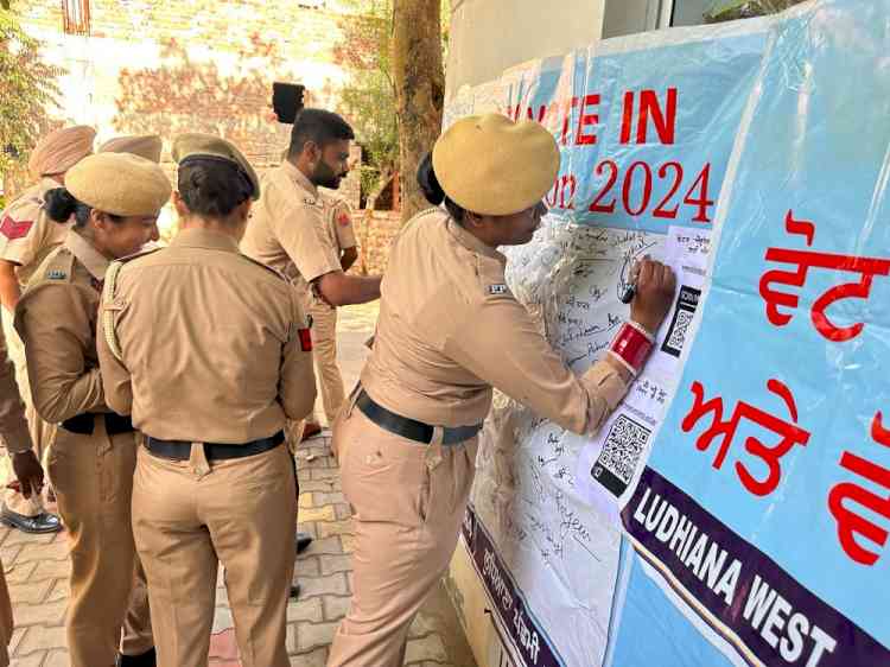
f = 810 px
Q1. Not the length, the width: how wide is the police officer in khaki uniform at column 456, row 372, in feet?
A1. About 1.7 ft.

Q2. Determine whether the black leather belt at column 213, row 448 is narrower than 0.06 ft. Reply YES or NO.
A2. NO

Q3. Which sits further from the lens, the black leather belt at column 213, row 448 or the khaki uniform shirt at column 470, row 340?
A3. My answer is the black leather belt.

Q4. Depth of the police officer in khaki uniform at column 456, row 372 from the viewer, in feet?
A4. Roughly 5.7 ft.

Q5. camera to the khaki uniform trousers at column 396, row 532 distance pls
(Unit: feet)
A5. 5.9 ft from the camera.

